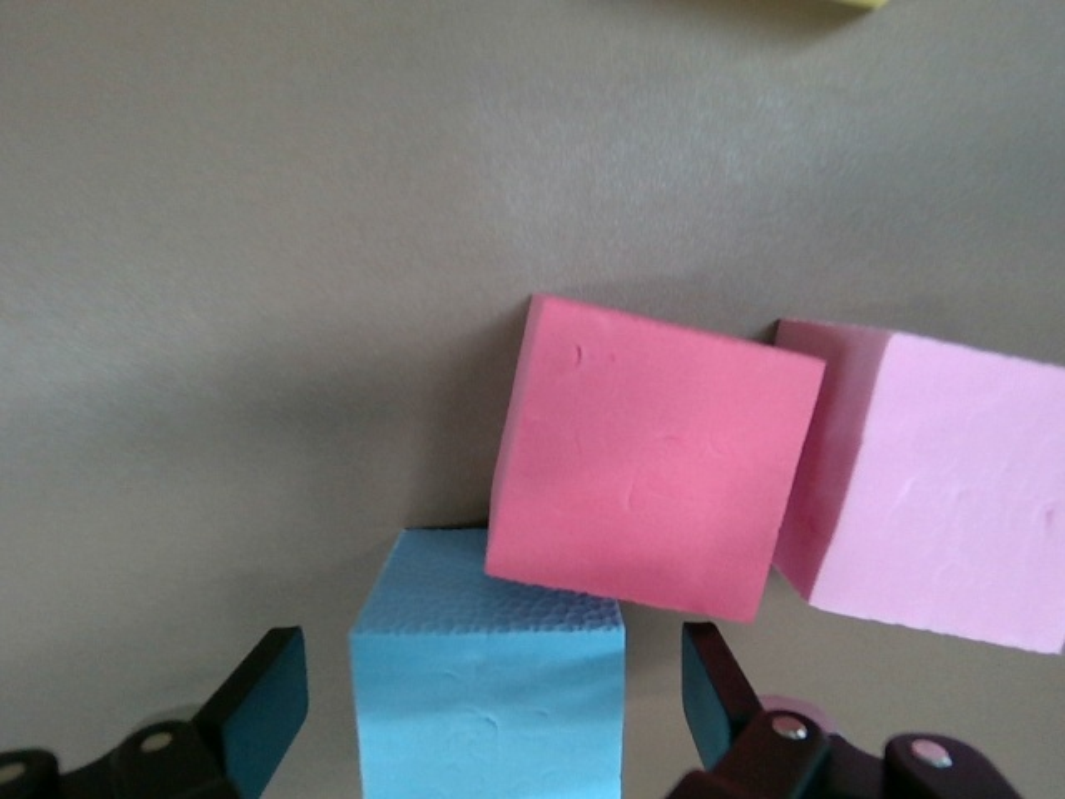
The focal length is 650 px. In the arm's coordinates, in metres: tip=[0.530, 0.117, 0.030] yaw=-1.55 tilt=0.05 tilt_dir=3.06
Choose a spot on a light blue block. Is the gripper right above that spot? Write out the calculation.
Light blue block: pixel (486, 689)
Where the gripper would land: (494, 636)
Gap right in the picture ≈ 0.000 m
Gap up in the picture ≈ 0.003 m
Picture right, in the arm's axes = (cos(yaw), sin(yaw)) = (cos(-1.55), sin(-1.55)) = (0.021, -1.000)
Picture up, in the arm's axes = (-sin(yaw), cos(yaw)) = (1.000, 0.021)
Move = gap right * picture right + gap up * picture up = 0.000 * (0.021, -1.000) + 0.003 * (1.000, 0.021) = (0.003, 0.000) m
Goal = tip + move = (0.530, 0.117) + (0.003, 0.000) = (0.533, 0.117) m
Distance to move = sqrt(0.003^2 + 0.000^2) = 0.003 m
Lined up (within 0.02 m)? 0.003 < 0.02, so yes
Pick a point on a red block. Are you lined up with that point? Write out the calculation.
Red block: pixel (649, 455)
Where the gripper would land: (494, 636)
Gap right in the picture ≈ 0.034 m
Gap up in the picture ≈ 0.053 m
Picture right, in the arm's axes = (cos(yaw), sin(yaw)) = (cos(-1.55), sin(-1.55)) = (0.021, -1.000)
Picture up, in the arm's axes = (-sin(yaw), cos(yaw)) = (1.000, 0.021)
Move = gap right * picture right + gap up * picture up = 0.034 * (0.021, -1.000) + 0.053 * (1.000, 0.021) = (0.054, -0.033) m
Goal = tip + move = (0.530, 0.117) + (0.054, -0.033) = (0.584, 0.084) m
Distance to move = sqrt(0.054^2 + (-0.033)^2) = 0.063 m
Lined up (within 0.02 m)? 0.063 >= 0.02, so no
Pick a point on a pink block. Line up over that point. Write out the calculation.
Pink block: pixel (932, 483)
Where the gripper would land: (494, 636)
Gap right in the picture ≈ 0.093 m
Gap up in the picture ≈ 0.046 m
Picture right, in the arm's axes = (cos(yaw), sin(yaw)) = (cos(-1.55), sin(-1.55)) = (0.021, -1.000)
Picture up, in the arm's axes = (-sin(yaw), cos(yaw)) = (1.000, 0.021)
Move = gap right * picture right + gap up * picture up = 0.093 * (0.021, -1.000) + 0.046 * (1.000, 0.021) = (0.048, -0.092) m
Goal = tip + move = (0.530, 0.117) + (0.048, -0.092) = (0.578, 0.025) m
Distance to move = sqrt(0.048^2 + (-0.092)^2) = 0.104 m
Lined up to begin with (within 0.02 m)? 0.104 >= 0.02, so no
